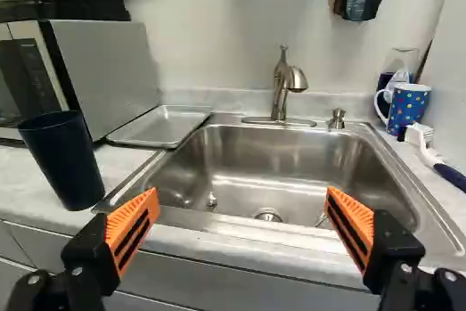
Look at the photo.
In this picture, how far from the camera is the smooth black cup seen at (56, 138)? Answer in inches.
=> About 12.9 inches from the camera.
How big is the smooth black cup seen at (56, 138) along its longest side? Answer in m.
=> About 0.180 meters.
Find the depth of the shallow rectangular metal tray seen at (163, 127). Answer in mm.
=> I'd estimate 728 millimeters.
